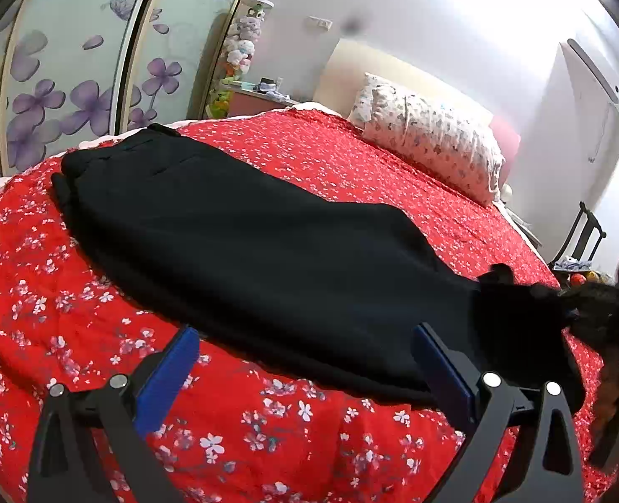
**Question:** How far apart, point to point, are the spot at pixel x=282, y=103 and the spot at pixel x=457, y=389 (meters)? A rough figure will do. Answer in a sentence.
**Answer:** The segment joining the spot at pixel x=282, y=103 and the spot at pixel x=457, y=389 has a length of 1.57 m.

**Question:** what is distance between the red floral bedspread at x=265, y=442 and the spot at pixel x=215, y=387
[meters] A rough figure will do. Answer in a sentence.
**Answer:** The actual distance between the red floral bedspread at x=265, y=442 and the spot at pixel x=215, y=387 is close to 0.04 m.

**Question:** Find a floral pillow. Give the pixel, then the depth in meters.
**Answer:** x=428, y=137, 0.93 m

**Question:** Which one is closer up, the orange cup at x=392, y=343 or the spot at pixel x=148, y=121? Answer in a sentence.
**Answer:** This image doesn't seem to have an orange cup in it.

